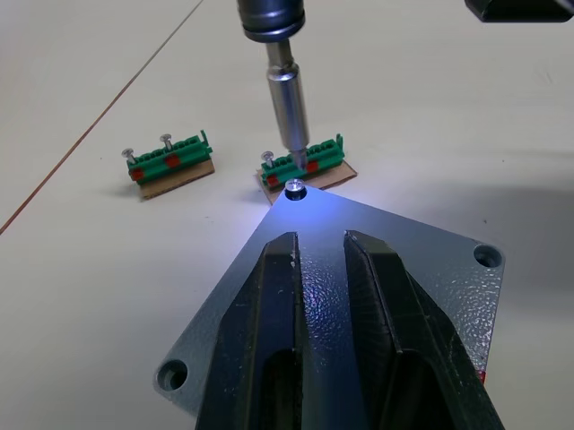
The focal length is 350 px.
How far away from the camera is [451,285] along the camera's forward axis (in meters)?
0.10

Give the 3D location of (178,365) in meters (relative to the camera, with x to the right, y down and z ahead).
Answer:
(-0.029, 0.040, 0.094)

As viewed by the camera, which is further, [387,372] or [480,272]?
[480,272]

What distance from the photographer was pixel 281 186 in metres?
0.20

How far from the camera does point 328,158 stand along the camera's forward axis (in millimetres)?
200

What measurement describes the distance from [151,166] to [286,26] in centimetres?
14.3

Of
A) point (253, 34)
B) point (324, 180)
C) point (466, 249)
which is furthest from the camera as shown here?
point (324, 180)

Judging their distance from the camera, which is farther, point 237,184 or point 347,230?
point 237,184

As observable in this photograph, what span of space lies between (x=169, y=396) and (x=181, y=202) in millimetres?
132

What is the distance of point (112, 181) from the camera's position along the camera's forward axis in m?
0.22

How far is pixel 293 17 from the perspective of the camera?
0.08 metres

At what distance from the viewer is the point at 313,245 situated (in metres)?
0.11

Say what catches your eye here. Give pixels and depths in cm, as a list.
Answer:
- screw (296, 187): 12.5 cm
- grey lid (422, 270): 10.6 cm

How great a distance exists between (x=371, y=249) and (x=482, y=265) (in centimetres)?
4.4

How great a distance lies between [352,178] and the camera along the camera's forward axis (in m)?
0.21

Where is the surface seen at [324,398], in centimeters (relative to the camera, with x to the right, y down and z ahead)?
(0.8, 4.1, 7.8)

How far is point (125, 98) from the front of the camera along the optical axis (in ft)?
0.92
